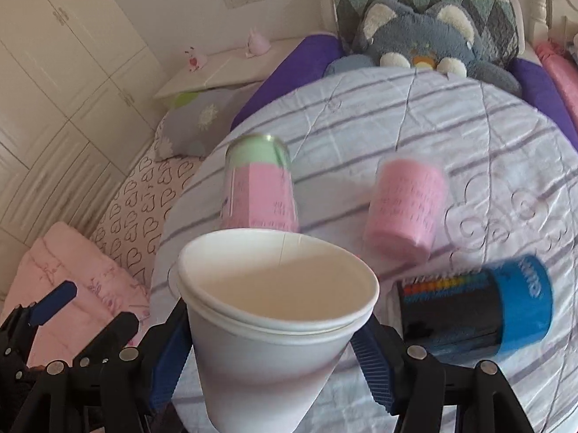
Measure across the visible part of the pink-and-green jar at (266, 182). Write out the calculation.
Actual size ≈ 6.0 cm
Opposite edges: (224, 180), (292, 184)
Size in the image = √((292 - 224)² + (184 - 180)²) = 68 px
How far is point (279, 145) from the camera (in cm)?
25.4
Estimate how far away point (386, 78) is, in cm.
32.3
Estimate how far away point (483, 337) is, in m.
0.11
